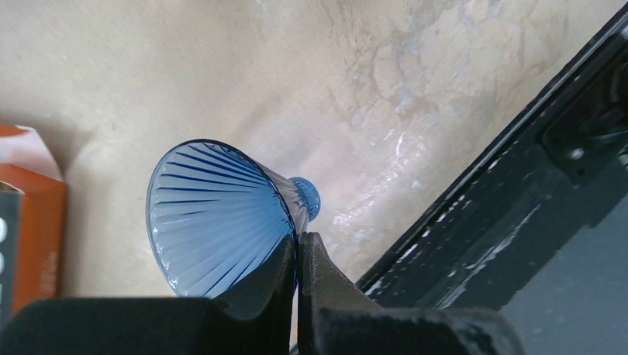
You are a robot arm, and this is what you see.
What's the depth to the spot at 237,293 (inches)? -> Around 3.2 in
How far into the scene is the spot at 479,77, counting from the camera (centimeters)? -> Around 29.8 cm
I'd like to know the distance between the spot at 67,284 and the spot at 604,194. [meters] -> Around 0.492 m
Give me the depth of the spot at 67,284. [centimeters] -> Around 27.0 cm
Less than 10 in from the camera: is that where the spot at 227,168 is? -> Yes
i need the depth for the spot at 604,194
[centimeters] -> Around 31.6 cm
